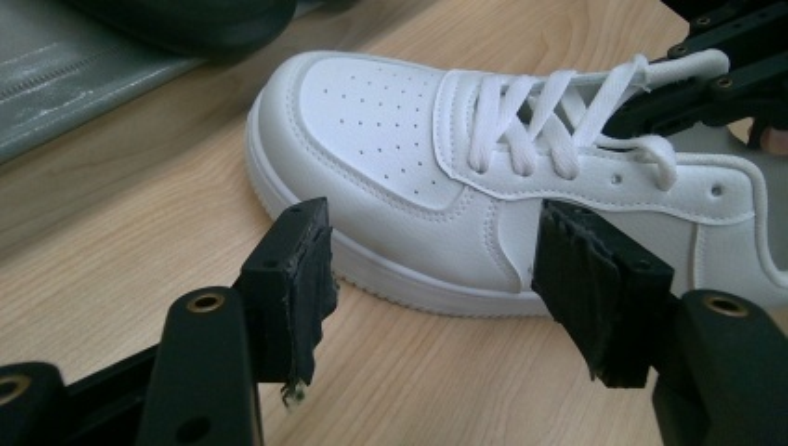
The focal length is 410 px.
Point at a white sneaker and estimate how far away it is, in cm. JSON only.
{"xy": [394, 136], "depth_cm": 16.1}
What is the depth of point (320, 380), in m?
0.16
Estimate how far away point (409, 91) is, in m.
0.17
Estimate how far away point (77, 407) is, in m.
0.06
